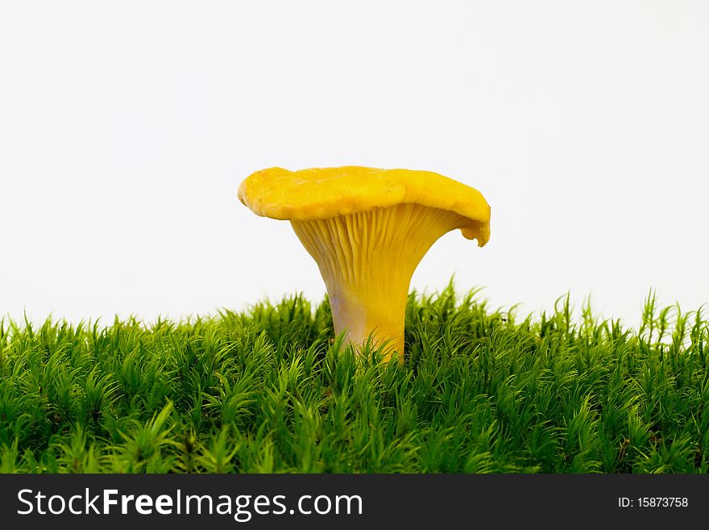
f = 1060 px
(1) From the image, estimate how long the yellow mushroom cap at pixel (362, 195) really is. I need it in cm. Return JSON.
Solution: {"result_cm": 5.1}
